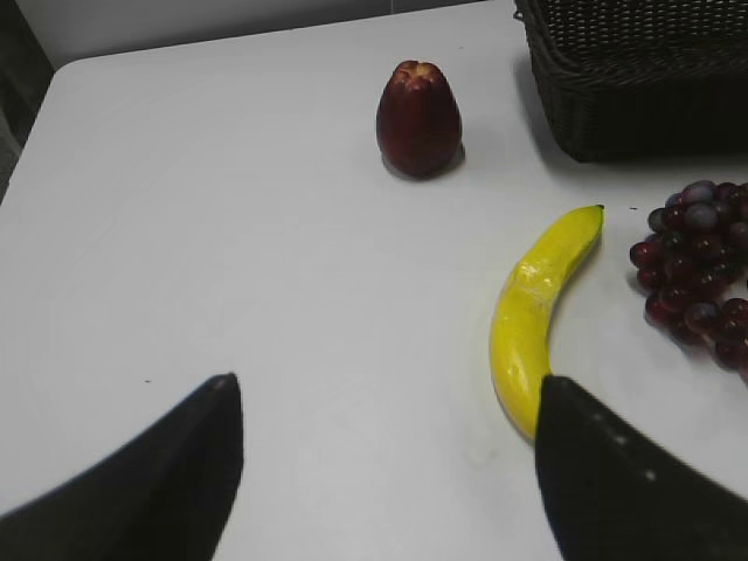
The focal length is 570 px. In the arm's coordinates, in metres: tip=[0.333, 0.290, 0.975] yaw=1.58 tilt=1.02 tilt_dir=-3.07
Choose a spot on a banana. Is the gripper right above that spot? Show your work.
Banana: at (538, 309)
Spot straight below the gripper: below the picture
Offset right in the picture ≈ 0.079 m
Offset up in the picture ≈ 0.145 m
Picture right, in the arm's axes = (cos(yaw), sin(yaw)) = (cos(1.58), sin(1.58)) = (-0.009, 1.000)
Picture up, in the arm's axes = (-sin(yaw), cos(yaw)) = (-1.000, -0.009)
Move = offset right · picture right + offset up · picture up = 0.079 · (-0.009, 1.000) + 0.145 · (-1.000, -0.009) = (-0.146, 0.078) m
Target = tip + move = (0.333, 0.290) + (-0.146, 0.078) = (0.187, 0.368) m
Length of the move = √((-0.146)² + 0.078²) = 0.166 m
Lined up (within 0.02 m)? 0.166 ≥ 0.02, so no
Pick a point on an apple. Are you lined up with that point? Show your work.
Apple: at (420, 117)
Spot straight below the gripper: below the picture
Offset right in the picture ≈ 0.014 m
Offset up in the picture ≈ 0.304 m
Picture right, in the arm's axes = (cos(yaw), sin(yaw)) = (cos(1.58), sin(1.58)) = (-0.009, 1.000)
Picture up, in the arm's axes = (-sin(yaw), cos(yaw)) = (-1.000, -0.009)
Move = offset right · picture right + offset up · picture up = 0.014 · (-0.009, 1.000) + 0.304 · (-1.000, -0.009) = (-0.304, 0.011) m
Target = tip + move = (0.333, 0.290) + (-0.304, 0.011) = (0.029, 0.301) m
Length of the move = √((-0.304)² + 0.011²) = 0.304 m
Lined up (within 0.02 m)? 0.304 ≥ 0.02, so no
